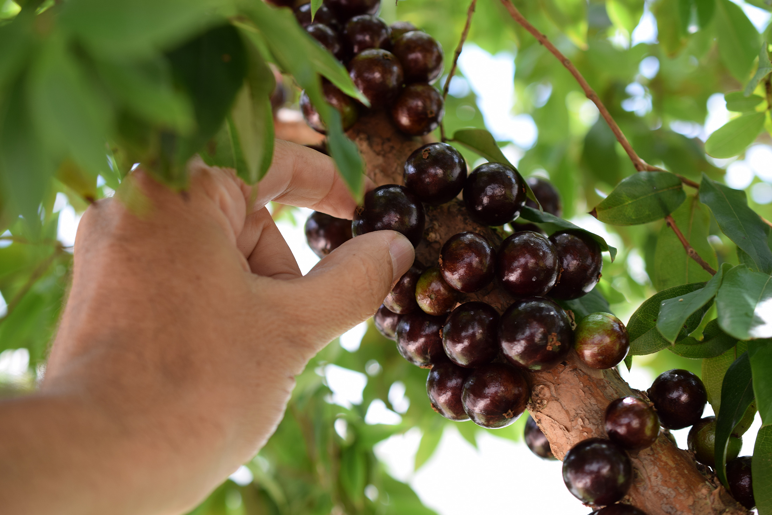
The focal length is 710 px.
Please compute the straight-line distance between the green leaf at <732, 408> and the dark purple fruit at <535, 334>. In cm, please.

About 6.9 centimetres

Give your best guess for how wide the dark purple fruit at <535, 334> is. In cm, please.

About 2.4 centimetres

